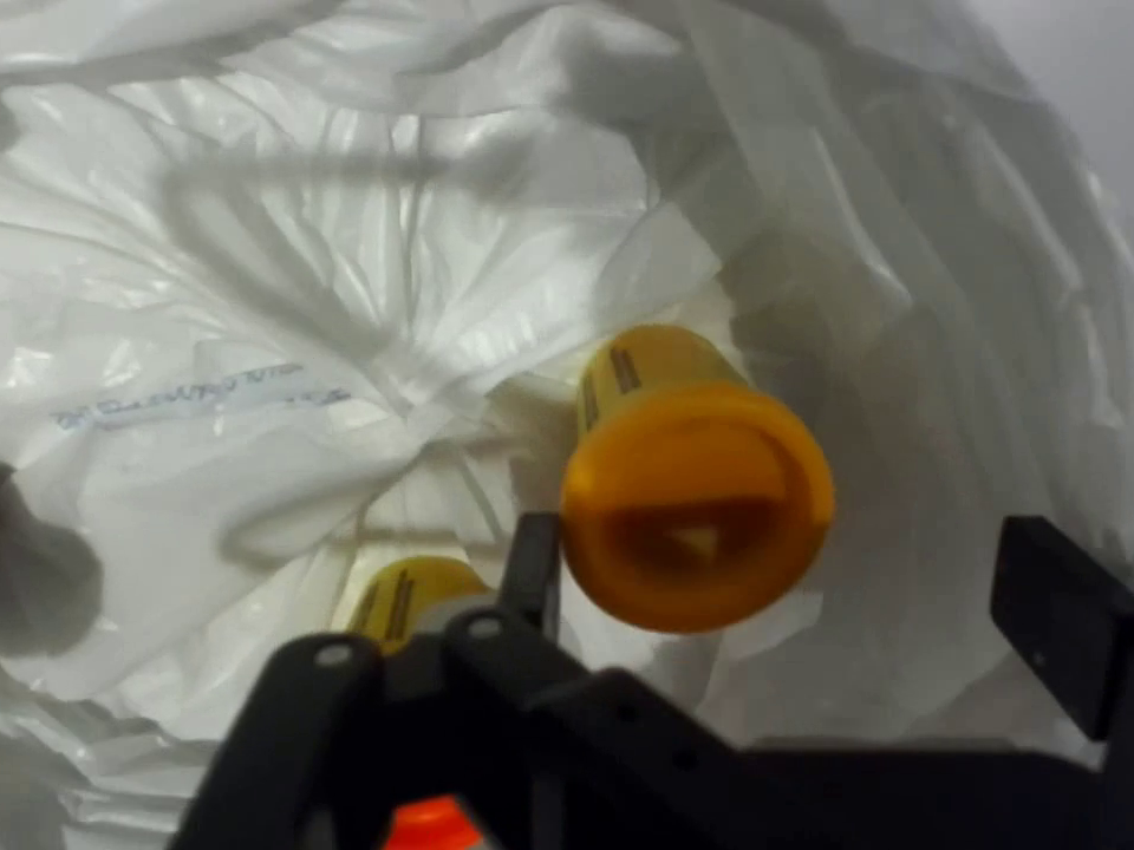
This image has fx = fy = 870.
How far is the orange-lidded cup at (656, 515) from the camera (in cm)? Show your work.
Real span ≈ 4.8 cm
Opposite edges: (588, 596), (761, 392)
Span in the image = sqrt((761 - 588)^2 + (596 - 392)^2) = 267 px
Depth = focal length * real span / span in the image = 870 * 4.8 / 267 = 15.6 cm
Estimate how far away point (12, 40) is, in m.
0.136
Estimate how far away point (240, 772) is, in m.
0.089
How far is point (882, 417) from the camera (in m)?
0.194
